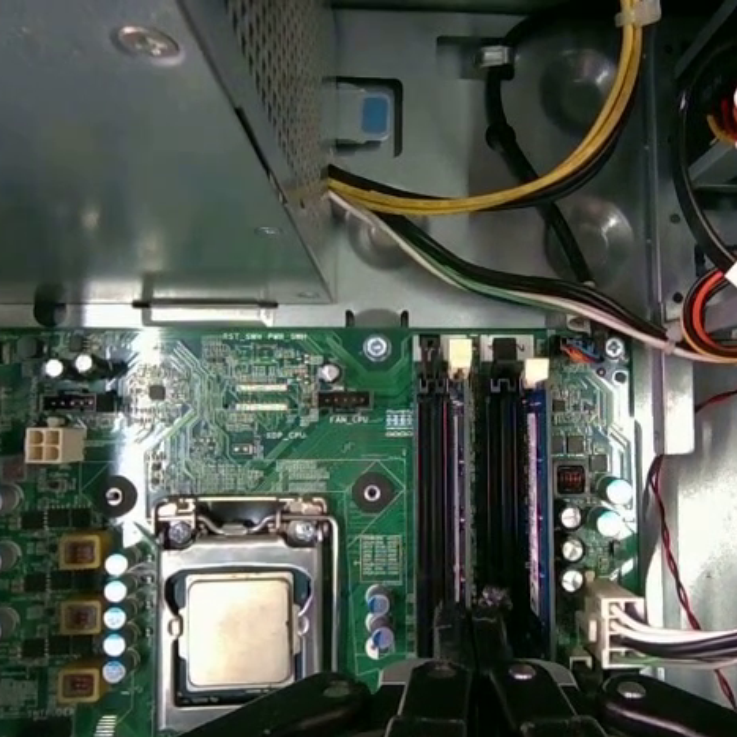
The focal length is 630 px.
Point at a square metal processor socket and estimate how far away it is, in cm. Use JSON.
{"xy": [239, 614], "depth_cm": 17.6}
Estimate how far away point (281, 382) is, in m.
0.186
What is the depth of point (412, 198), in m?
0.169
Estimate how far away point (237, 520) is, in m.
0.181
